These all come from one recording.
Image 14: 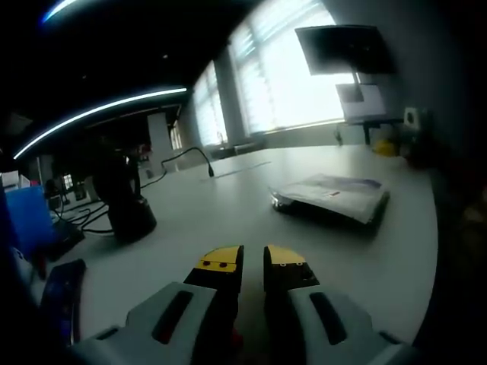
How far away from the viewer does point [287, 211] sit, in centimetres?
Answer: 22
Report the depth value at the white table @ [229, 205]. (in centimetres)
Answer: 30
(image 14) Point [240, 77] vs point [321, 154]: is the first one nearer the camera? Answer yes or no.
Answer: No.
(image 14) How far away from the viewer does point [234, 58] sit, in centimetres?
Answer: 207
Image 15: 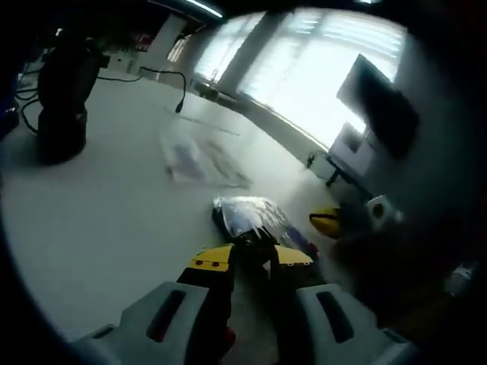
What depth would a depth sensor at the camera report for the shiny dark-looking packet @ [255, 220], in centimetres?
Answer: 20
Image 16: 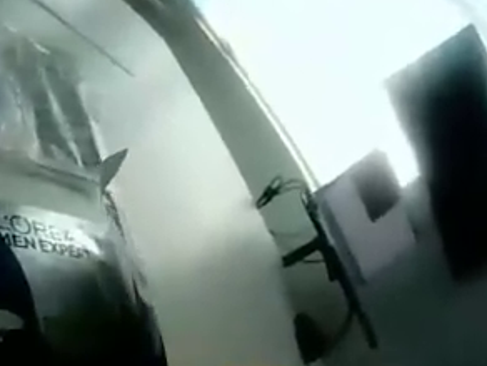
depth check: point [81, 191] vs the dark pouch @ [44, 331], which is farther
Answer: point [81, 191]
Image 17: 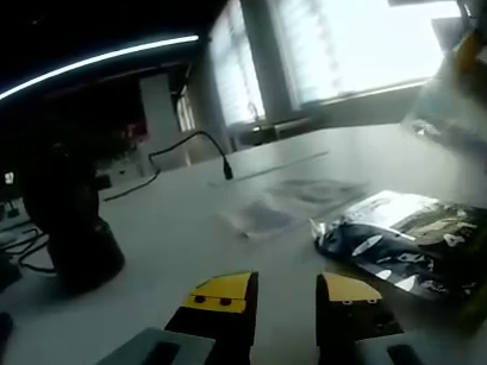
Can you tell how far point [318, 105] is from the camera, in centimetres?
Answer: 194
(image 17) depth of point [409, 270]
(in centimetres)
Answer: 11
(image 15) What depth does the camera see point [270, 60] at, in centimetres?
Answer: 176
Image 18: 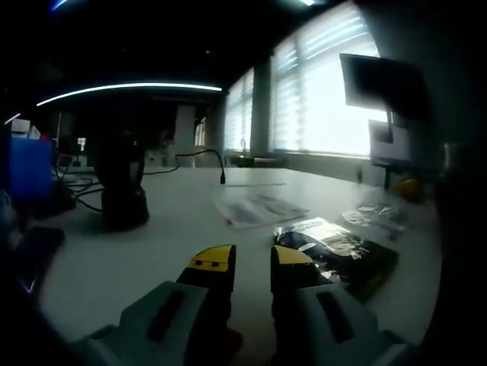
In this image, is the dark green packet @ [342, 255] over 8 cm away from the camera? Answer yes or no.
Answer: Yes.
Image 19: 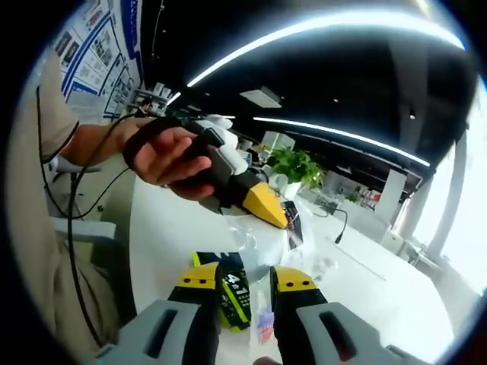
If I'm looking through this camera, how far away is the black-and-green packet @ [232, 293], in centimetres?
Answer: 16
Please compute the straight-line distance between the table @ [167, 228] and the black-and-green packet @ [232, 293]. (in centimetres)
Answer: 16
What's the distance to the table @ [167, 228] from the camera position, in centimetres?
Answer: 25
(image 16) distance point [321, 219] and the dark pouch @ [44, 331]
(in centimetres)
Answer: 69
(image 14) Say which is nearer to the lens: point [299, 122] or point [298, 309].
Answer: point [298, 309]
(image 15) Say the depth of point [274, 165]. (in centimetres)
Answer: 55
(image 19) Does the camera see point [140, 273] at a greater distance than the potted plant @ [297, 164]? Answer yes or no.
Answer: No.
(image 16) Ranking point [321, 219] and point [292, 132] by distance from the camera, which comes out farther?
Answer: point [292, 132]
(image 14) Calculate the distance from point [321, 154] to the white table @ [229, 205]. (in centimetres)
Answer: 53
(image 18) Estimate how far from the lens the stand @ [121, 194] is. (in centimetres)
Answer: 19
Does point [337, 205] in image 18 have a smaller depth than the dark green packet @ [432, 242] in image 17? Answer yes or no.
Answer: No.
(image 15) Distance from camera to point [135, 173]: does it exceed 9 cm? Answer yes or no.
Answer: Yes.
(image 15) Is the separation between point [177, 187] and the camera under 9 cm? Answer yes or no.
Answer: No.
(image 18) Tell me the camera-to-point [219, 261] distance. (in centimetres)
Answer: 9
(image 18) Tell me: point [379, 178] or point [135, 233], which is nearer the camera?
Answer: point [135, 233]
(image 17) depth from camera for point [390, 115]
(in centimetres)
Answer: 129
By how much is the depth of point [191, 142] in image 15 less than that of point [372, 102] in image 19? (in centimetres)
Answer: 165
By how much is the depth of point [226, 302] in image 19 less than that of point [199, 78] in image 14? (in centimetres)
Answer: 311
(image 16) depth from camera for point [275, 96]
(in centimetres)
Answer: 152
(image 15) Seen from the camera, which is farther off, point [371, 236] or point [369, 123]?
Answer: point [369, 123]
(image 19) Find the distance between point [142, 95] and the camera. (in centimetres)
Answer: 391
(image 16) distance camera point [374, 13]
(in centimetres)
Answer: 148
